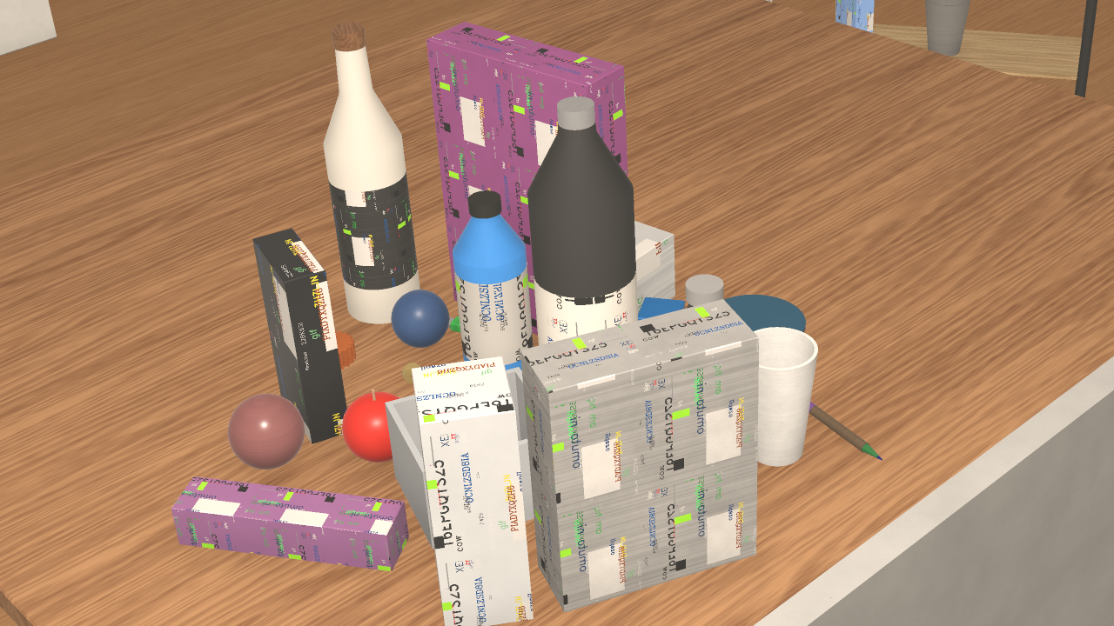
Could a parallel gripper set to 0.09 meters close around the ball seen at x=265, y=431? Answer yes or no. Yes.
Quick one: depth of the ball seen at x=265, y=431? ~1.36 meters.
